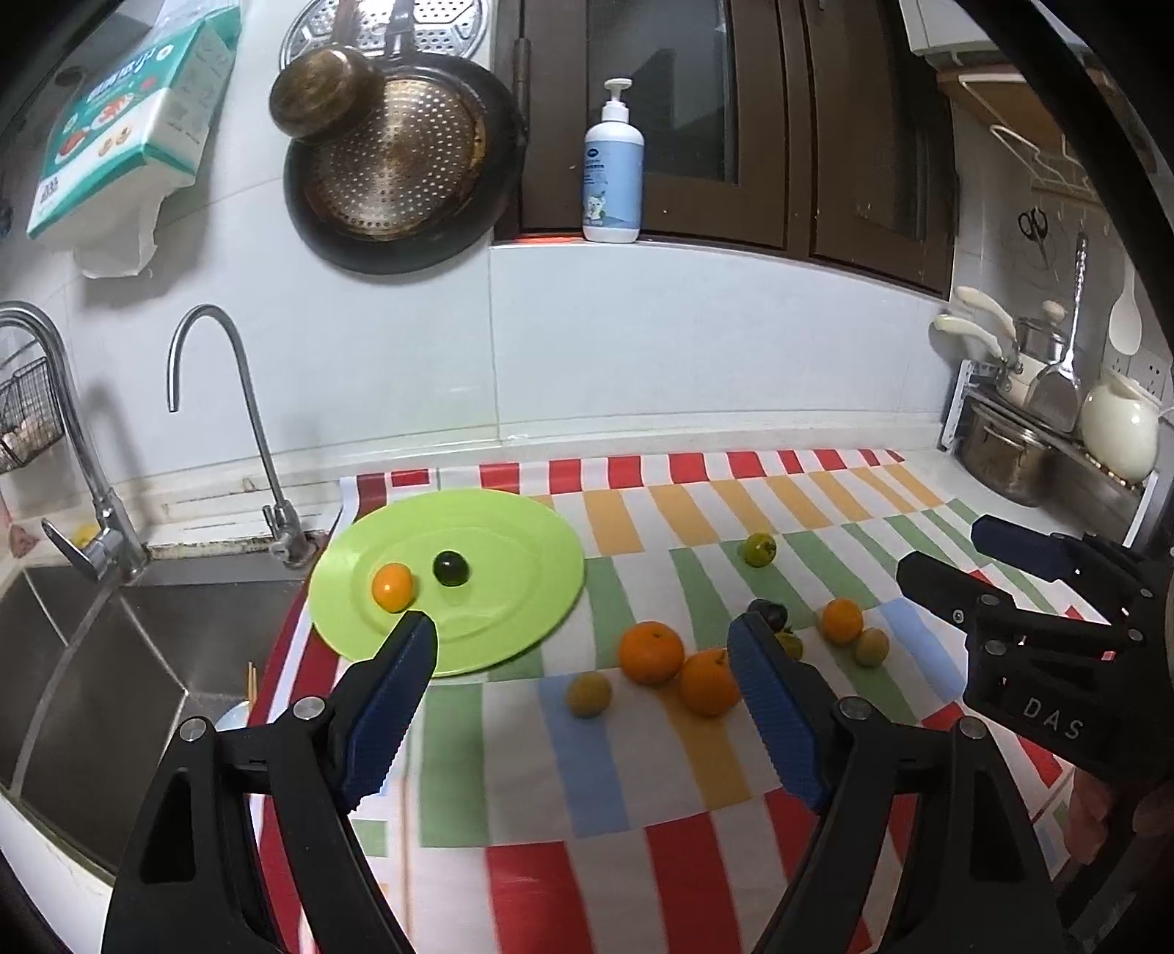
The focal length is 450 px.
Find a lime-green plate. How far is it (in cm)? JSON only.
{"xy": [523, 555], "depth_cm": 36.6}
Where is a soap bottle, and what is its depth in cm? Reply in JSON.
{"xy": [613, 147], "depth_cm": 33.8}
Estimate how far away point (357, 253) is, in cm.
32.2
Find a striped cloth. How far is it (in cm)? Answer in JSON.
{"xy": [519, 826], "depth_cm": 18.2}
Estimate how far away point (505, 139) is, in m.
0.293
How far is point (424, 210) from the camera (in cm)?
30.6
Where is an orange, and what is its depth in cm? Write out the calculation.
Pixel: (650, 647)
Edges: (618, 653), (684, 653)
Apparent size = 684 - 618 = 66 px
Actual size ~ 3.9 cm
Distance from the camera = focal length * actual size / apparent size = 450 * 3.9 / 66 = 26.6 cm
